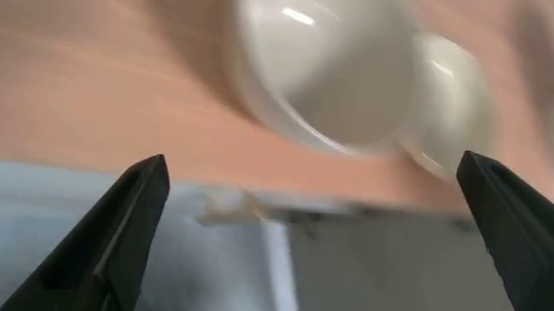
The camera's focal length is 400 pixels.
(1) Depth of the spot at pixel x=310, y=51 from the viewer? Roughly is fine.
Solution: Depth: 29 cm.
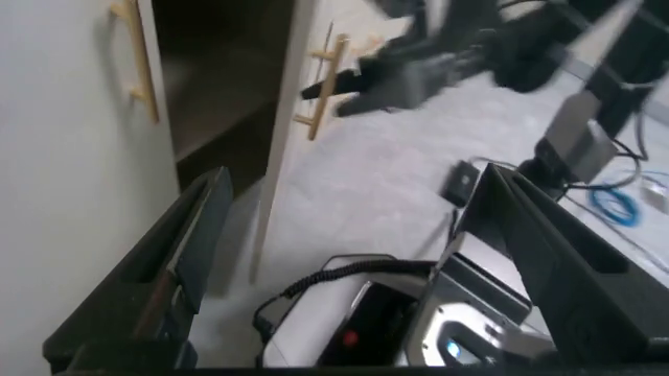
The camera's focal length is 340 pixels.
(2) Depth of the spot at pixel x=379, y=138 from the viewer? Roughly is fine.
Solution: Depth: 126 cm.
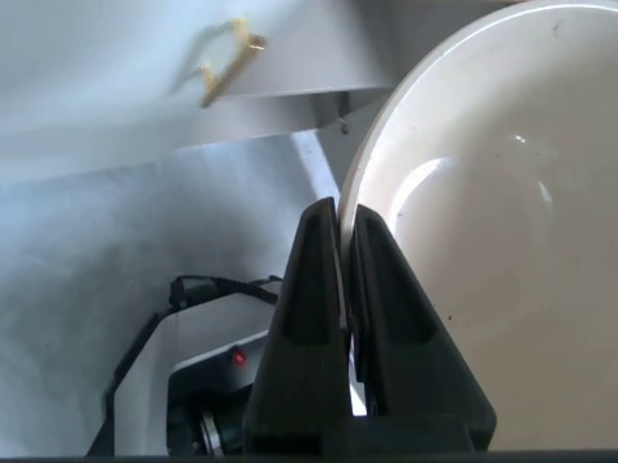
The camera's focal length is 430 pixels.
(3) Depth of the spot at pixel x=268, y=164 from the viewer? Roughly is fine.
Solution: Depth: 104 cm.
